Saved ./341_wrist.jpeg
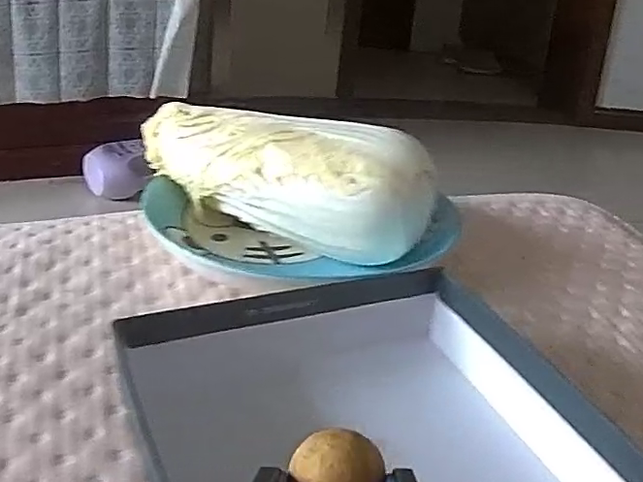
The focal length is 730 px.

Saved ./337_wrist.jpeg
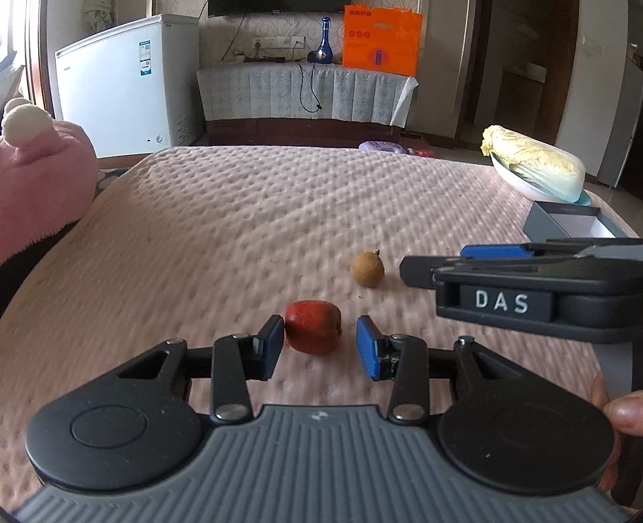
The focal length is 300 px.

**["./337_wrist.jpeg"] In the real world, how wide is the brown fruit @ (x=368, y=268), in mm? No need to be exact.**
The brown fruit @ (x=368, y=268) measures 25 millimetres across.

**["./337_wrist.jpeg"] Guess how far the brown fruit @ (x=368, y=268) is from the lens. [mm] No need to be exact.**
The brown fruit @ (x=368, y=268) has a depth from the camera of 217 millimetres.

